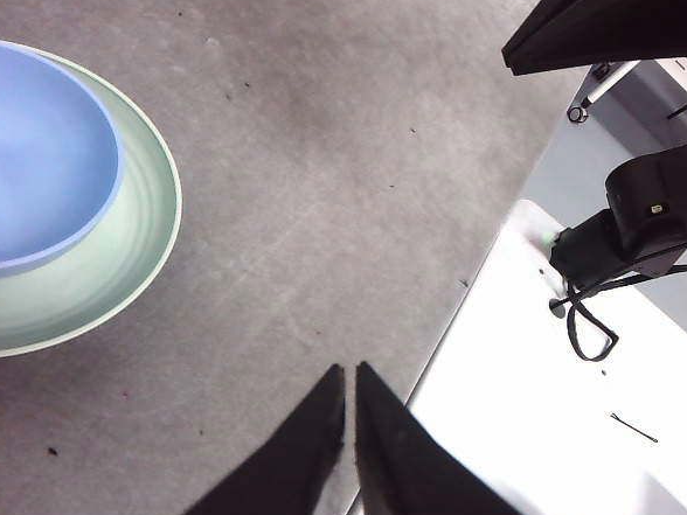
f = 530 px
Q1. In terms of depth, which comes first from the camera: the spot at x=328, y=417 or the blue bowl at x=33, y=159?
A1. The spot at x=328, y=417.

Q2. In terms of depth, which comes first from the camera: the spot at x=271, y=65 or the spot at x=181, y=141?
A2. The spot at x=181, y=141.

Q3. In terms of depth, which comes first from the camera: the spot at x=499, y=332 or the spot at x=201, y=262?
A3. The spot at x=201, y=262.

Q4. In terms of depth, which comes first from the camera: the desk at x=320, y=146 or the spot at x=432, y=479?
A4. The spot at x=432, y=479.

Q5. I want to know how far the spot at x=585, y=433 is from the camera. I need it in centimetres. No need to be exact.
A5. 44 cm.

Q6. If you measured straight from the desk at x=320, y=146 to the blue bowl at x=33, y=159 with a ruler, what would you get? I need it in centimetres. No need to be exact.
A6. 21 cm.

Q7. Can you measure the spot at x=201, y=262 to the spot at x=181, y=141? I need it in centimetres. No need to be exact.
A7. 9 cm.

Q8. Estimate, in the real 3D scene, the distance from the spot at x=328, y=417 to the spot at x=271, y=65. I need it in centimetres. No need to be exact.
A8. 41 cm.

